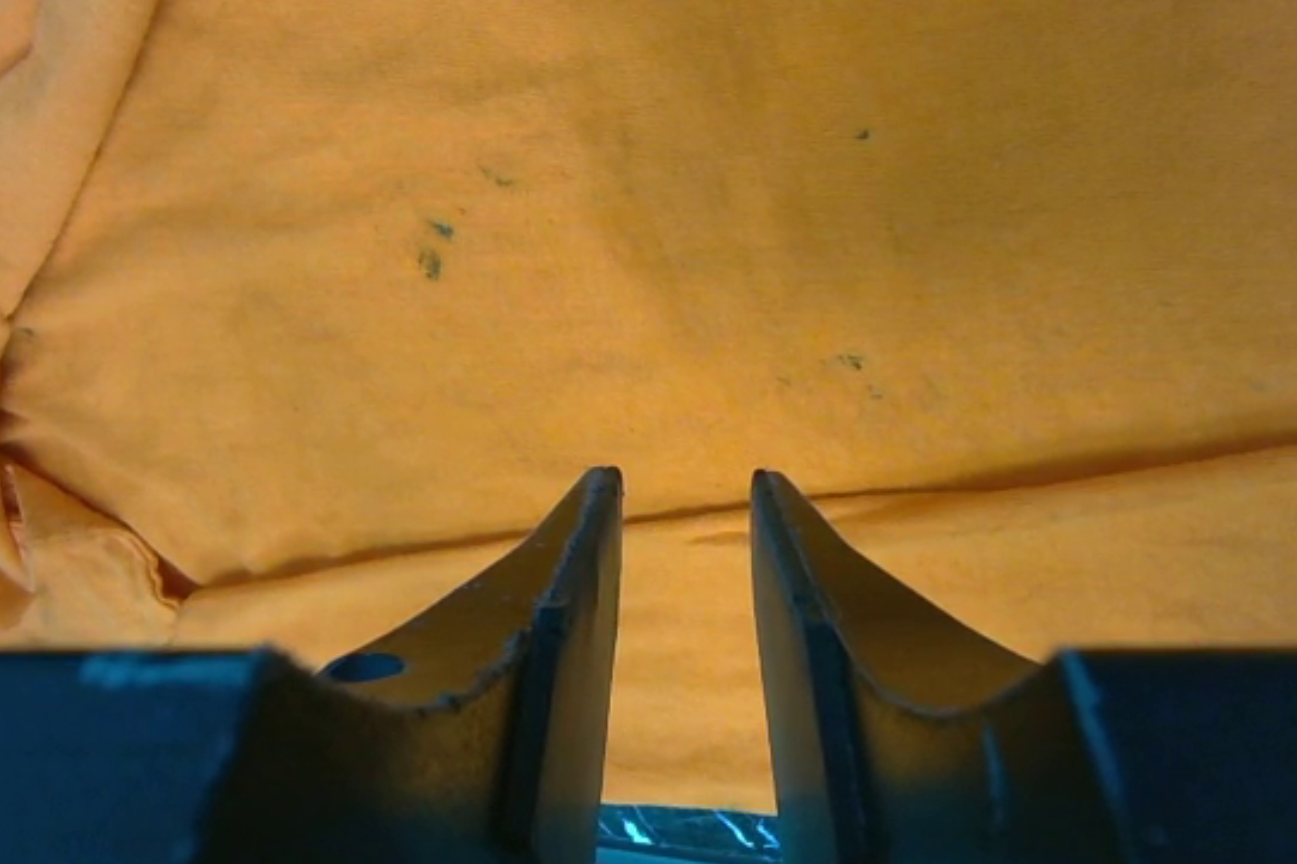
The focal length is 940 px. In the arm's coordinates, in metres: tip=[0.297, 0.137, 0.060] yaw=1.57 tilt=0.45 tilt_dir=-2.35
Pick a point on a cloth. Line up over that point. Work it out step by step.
Cloth: at (958, 154)
Where the gripper would land: (763, 344)
Offset right in the picture ≈ 0.032 m
Offset up in the picture ≈ 0.043 m
Picture right, in the arm's axes = (cos(yaw), sin(yaw)) = (cos(1.57), sin(1.57)) = (0.001, 1.000)
Picture up, in the arm's axes = (-sin(yaw), cos(yaw)) = (-1.000, 0.001)
Move = offset right × picture right + offset up × picture up = 0.032 × (0.001, 1.000) + 0.043 × (-1.000, 0.001) = (-0.043, 0.032) m
New position = tip + move = (0.297, 0.137) + (-0.043, 0.032) = (0.254, 0.169) m
Length of the move = √((-0.043)² + 0.032²) = 0.054 m
Lined up before moving (within 0.02 m)? 0.054 ≥ 0.02, so no
